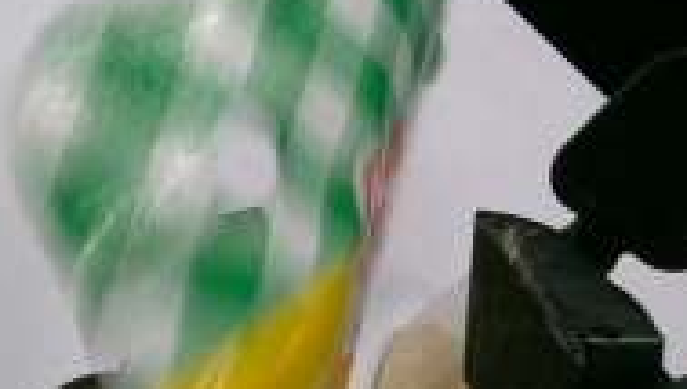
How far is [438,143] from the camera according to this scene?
458 millimetres

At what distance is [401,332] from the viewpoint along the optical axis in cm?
34.6

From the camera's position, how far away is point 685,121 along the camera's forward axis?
28.3cm

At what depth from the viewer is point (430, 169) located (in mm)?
439

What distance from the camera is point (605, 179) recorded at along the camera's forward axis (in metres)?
0.300

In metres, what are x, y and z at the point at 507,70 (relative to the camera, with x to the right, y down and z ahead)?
(0.110, -0.083, 0.553)

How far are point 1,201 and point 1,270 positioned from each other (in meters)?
0.030

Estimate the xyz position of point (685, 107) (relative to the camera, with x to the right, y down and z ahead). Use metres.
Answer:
(0.116, -0.029, 0.281)

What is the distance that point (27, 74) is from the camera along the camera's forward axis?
32.6 centimetres

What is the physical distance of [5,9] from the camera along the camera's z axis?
1.124ft

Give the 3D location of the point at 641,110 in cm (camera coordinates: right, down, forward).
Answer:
(10.3, -2.8, 28.4)

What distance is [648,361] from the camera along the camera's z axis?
0.076 metres

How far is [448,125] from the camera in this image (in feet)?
1.556

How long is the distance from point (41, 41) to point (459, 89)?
10.32 inches

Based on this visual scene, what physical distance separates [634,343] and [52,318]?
0.757 ft
